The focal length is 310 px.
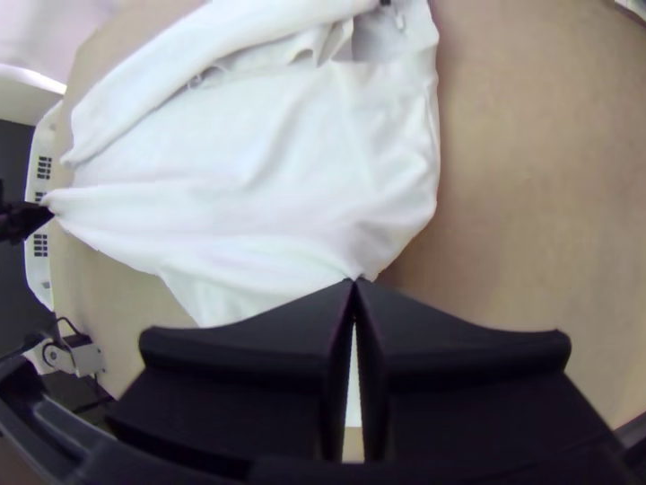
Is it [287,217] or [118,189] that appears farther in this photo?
[118,189]

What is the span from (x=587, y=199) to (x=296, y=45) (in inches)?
9.36

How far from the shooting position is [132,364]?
37.0 centimetres

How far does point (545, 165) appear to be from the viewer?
0.534ft

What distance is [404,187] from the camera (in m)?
0.191

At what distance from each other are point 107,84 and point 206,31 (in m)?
0.288

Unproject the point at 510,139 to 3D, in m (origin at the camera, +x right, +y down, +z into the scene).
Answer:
(0.126, -0.067, 0.171)

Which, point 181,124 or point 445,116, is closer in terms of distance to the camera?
point 445,116

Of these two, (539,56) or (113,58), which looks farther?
(113,58)

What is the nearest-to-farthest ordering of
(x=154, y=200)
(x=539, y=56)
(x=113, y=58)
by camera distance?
(x=539, y=56) → (x=154, y=200) → (x=113, y=58)

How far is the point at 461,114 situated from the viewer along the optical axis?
0.602 feet

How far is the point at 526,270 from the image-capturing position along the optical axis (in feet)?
0.570

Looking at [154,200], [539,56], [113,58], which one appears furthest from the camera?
[113,58]

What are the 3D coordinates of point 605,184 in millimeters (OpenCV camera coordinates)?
(194, -34, 144)

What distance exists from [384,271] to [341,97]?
0.123 metres

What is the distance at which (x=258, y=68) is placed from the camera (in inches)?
9.35

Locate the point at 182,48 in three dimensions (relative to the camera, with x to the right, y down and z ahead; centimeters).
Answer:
(-14.5, -18.3, 23.7)

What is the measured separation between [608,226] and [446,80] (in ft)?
0.528

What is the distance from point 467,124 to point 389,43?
0.286ft

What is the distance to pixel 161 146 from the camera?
29.9cm

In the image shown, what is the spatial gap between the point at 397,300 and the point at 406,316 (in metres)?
0.011

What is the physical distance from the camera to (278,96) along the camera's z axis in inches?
8.82

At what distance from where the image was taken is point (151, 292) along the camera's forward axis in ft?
1.069
